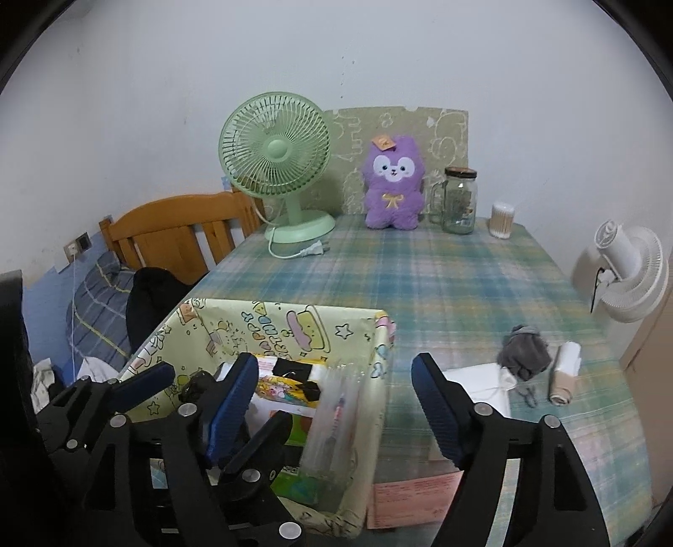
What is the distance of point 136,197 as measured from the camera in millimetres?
767

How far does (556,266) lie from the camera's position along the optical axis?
1.227 feet

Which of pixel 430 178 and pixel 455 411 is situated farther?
pixel 430 178

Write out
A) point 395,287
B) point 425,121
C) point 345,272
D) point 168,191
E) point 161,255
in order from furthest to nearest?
1. point 161,255
2. point 168,191
3. point 425,121
4. point 345,272
5. point 395,287

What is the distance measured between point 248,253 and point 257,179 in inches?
6.52

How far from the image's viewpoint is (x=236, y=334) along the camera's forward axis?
0.773 ft

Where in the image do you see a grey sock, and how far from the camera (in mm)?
(524, 351), 208 mm

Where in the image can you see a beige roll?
(562, 377)

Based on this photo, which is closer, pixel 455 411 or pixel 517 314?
pixel 455 411

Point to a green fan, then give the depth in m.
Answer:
[276,162], 0.420 m

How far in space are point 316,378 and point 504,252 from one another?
0.450 meters

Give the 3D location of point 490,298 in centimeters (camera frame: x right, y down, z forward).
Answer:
(22.8, 1.3, 33.0)

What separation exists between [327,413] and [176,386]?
0.479 feet

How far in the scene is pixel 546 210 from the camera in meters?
0.509

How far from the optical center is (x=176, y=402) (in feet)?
0.636

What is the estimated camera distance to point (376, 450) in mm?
111

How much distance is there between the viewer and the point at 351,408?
176mm

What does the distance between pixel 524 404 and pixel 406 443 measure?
13.1 centimetres

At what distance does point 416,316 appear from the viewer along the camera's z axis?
0.324 m

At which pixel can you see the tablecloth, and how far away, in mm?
(442, 286), 368 mm

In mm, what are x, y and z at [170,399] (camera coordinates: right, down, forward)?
(-150, 101, 188)
